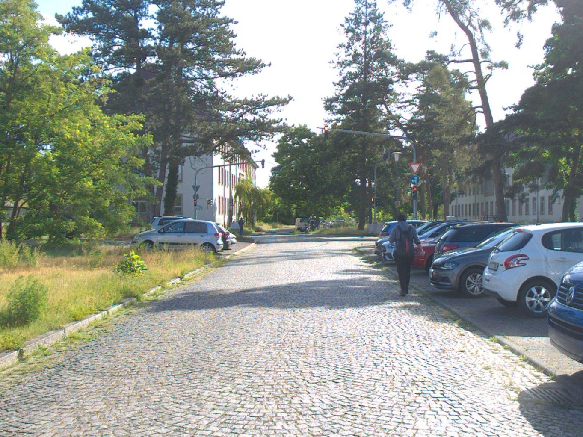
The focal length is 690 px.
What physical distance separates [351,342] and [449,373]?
1.83 meters

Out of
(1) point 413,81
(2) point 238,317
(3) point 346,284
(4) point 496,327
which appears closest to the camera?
(4) point 496,327

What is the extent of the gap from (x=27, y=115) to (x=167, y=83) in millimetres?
15640

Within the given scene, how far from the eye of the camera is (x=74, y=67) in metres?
26.9

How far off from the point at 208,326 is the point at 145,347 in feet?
5.21

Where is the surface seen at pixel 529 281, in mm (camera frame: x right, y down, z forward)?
(3938, 1001, 11262)

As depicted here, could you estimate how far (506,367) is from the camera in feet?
24.8

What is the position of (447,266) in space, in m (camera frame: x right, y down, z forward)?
(3.30, 0.96, 14.47)

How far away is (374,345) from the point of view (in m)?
8.51

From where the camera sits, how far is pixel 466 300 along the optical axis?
1372 centimetres

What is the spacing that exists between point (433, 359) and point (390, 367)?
2.69 ft

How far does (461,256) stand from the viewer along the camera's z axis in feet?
46.9

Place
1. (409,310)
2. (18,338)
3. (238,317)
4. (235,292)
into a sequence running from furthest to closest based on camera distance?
1. (235,292)
2. (409,310)
3. (238,317)
4. (18,338)

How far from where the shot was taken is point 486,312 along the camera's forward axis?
1198cm

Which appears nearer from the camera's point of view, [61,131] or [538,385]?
[538,385]

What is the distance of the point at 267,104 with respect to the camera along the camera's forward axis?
49.1m

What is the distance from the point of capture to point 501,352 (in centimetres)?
863

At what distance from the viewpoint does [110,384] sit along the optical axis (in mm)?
6752

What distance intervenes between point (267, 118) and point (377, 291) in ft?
118

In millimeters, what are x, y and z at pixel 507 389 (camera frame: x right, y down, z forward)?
(2078, 1561, 6541)

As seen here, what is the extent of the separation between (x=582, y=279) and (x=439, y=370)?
1710mm

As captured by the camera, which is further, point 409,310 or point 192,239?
point 192,239
